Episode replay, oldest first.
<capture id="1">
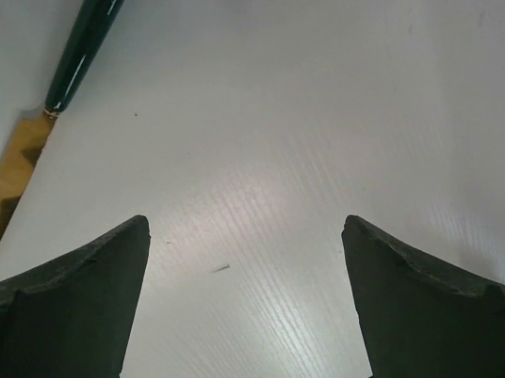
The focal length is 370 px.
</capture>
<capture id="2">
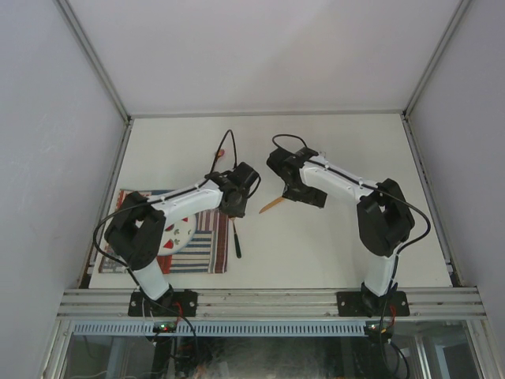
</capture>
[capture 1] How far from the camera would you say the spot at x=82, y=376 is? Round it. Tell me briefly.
Looks like 9 cm.
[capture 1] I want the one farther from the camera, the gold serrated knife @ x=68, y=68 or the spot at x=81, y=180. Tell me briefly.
I'd go with the spot at x=81, y=180.
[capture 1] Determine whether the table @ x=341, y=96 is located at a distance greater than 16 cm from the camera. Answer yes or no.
yes
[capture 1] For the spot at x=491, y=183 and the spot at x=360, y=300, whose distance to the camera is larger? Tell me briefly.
The spot at x=491, y=183 is more distant.
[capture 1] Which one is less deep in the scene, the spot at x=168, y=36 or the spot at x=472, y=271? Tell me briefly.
The nearer one is the spot at x=168, y=36.
